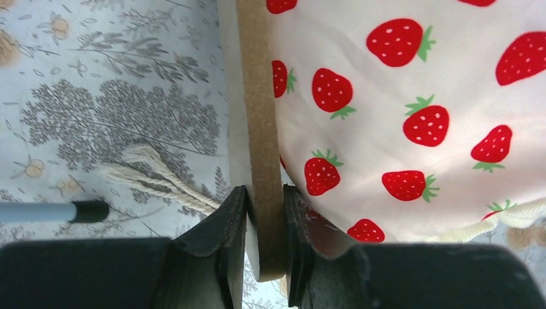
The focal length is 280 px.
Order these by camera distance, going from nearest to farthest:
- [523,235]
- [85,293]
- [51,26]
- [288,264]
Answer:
[85,293], [288,264], [51,26], [523,235]

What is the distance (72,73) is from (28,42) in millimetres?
38

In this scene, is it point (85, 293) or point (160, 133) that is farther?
point (160, 133)

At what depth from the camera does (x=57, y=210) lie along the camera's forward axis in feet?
0.650

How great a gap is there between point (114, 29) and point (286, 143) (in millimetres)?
190

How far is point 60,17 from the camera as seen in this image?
0.728ft

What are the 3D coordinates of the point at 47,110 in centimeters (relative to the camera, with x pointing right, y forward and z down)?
(-18.5, 22.3, -3.8)

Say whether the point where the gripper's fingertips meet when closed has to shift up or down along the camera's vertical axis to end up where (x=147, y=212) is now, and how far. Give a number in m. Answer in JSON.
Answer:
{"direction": "down", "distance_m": 0.030}

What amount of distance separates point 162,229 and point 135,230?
0.89 inches

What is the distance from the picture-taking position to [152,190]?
24.4cm

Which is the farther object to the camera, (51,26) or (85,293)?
(51,26)

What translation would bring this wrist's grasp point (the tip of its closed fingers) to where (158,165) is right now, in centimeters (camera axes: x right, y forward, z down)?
(-10.1, 9.5, -1.1)

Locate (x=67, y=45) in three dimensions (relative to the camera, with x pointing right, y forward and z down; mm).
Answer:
(-169, 224, -92)

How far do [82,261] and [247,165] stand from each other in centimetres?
9.3

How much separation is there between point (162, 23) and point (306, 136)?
0.179m

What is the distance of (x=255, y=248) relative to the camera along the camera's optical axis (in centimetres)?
12.1

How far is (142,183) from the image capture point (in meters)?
0.242

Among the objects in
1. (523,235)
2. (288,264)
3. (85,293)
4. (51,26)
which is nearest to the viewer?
(85,293)

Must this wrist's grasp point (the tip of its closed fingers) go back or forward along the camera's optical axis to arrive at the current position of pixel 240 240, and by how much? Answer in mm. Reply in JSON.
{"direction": "back", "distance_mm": 47}

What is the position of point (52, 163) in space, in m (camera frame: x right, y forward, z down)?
(-0.183, 0.226, 0.005)

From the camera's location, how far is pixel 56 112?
0.738 feet

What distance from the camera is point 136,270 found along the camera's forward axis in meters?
0.034

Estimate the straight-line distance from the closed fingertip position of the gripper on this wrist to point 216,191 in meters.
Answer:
0.120

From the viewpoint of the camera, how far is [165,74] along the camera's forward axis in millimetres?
241

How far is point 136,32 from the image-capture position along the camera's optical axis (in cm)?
23.5

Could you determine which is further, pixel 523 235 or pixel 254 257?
pixel 523 235

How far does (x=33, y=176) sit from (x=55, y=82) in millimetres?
79
